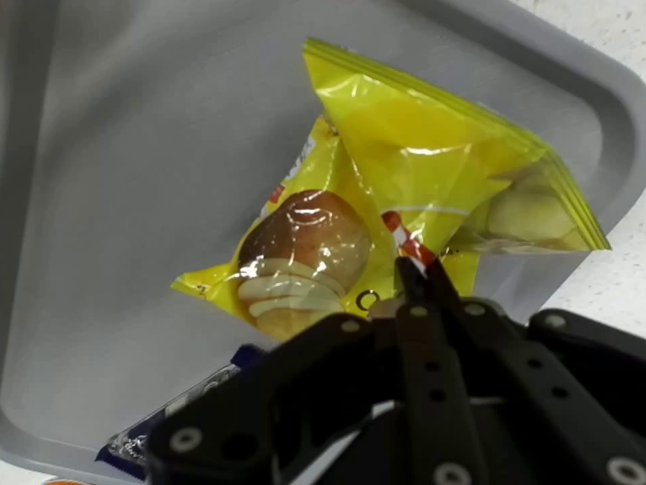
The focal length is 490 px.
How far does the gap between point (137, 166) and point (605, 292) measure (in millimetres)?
286

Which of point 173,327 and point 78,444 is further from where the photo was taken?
point 78,444

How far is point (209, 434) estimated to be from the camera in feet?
0.28

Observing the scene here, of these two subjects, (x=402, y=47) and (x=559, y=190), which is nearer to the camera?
(x=559, y=190)

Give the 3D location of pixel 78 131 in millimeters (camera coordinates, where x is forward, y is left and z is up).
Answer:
(240, 119, 54)

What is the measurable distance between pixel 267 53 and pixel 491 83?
0.10 metres

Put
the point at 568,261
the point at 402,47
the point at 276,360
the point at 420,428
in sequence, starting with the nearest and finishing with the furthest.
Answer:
the point at 420,428
the point at 276,360
the point at 402,47
the point at 568,261

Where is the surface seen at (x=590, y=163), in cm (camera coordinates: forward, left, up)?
(25.3, -13.9, 4.1)

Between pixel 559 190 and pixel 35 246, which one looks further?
pixel 35 246

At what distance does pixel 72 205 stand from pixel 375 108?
0.630ft

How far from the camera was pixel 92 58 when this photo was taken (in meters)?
0.22

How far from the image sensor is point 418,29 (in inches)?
8.46

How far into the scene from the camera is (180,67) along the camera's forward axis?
22.4 cm

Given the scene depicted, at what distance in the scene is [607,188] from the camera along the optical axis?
9.96 inches

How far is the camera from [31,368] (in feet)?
1.10

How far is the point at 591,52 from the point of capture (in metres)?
0.21

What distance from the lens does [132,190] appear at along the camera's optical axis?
0.26m

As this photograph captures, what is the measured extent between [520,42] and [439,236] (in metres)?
0.11

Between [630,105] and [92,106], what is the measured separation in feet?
0.82

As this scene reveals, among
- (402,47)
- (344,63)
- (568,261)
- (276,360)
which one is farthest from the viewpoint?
(568,261)

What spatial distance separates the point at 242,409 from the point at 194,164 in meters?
0.18

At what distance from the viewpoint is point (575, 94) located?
232 millimetres

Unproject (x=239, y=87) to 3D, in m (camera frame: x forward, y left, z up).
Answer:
(0.229, 0.039, 0.072)
